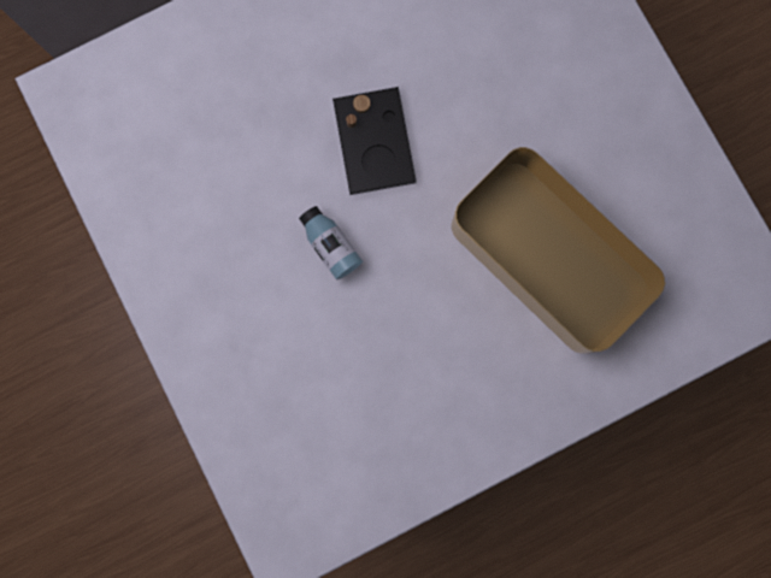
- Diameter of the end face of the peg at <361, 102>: 2.2cm
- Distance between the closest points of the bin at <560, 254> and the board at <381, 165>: 6.8cm
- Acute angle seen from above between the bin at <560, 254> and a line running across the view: 45 deg
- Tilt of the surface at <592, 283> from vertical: 90 deg
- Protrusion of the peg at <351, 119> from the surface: 1.7cm
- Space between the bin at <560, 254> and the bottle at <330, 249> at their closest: 12.6cm
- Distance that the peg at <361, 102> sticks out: 0.9cm
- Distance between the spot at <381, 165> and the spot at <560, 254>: 26.9cm
